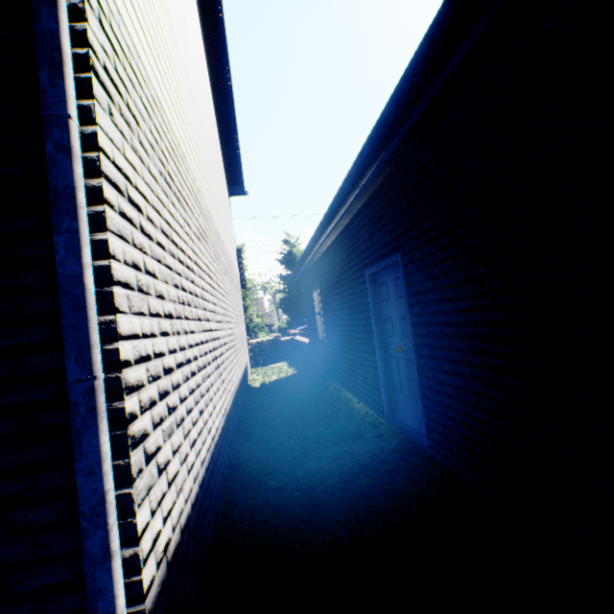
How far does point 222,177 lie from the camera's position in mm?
8641

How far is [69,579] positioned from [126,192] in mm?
1684

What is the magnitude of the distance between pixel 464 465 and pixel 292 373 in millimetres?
7899

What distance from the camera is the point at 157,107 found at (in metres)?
2.39

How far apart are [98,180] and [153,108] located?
136cm

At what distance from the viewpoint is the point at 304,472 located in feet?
11.9

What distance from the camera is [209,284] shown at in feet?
12.9

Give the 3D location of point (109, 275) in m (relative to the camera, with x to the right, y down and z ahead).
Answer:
(-0.83, -0.13, 1.29)

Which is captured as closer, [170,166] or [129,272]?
[129,272]

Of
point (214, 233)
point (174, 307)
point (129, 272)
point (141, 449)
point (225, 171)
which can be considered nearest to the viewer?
point (141, 449)

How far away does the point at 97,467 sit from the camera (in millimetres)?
1132

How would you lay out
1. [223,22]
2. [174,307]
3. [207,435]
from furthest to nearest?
[223,22] → [207,435] → [174,307]

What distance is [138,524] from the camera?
125 centimetres

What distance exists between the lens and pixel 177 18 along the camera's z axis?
157 inches

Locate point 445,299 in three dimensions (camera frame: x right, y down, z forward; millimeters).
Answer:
(1293, -67, 2863)

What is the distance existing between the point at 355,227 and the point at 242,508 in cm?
413

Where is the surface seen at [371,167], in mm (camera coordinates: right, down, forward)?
(733, -1580, 3475)

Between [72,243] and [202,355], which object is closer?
[72,243]

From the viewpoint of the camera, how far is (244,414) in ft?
20.2

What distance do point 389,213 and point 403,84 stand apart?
1572 millimetres

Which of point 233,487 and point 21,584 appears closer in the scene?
point 21,584

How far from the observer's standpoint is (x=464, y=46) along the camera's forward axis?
205cm

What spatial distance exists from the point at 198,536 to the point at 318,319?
7.65 metres
